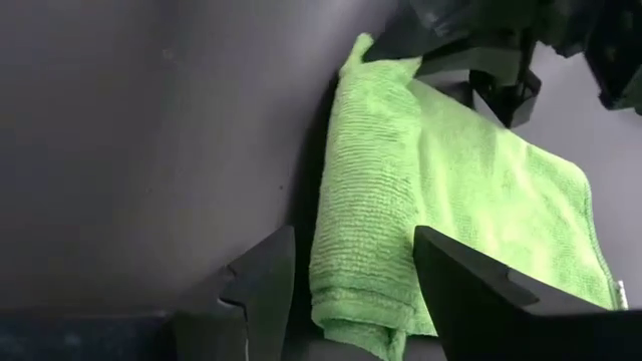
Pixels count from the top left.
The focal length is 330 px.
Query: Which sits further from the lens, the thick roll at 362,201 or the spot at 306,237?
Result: the spot at 306,237
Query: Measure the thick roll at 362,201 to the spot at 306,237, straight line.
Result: about 2 in
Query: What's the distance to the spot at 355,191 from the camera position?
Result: about 5 in
